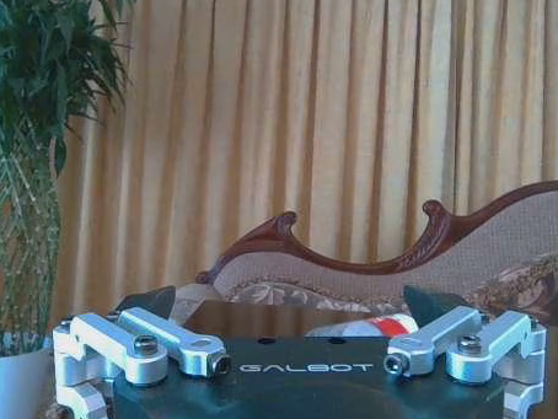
### nearer the camera? the point at 52,238 or the point at 198,63
Tell me briefly.
The point at 52,238.

### Order the potted plant at pixel 12,191 and the point at 170,109 by distance to the camera: which is closest? Answer in a sentence.
The potted plant at pixel 12,191 is nearer.

### What's the distance from my viewpoint to the point at 200,0? Tell me briefly.
2.35 meters or so.

### Range to the point at 459,85? Tell me briefly.
2.33 meters.

### Report the depth value at the point at 393,100. Answer in a sentence.
It's roughly 2.33 meters from the lens.

### In the actual world, the point at 434,127 is how far from the potted plant at pixel 12,191? Answer in a sentence.
It's about 1.83 meters.

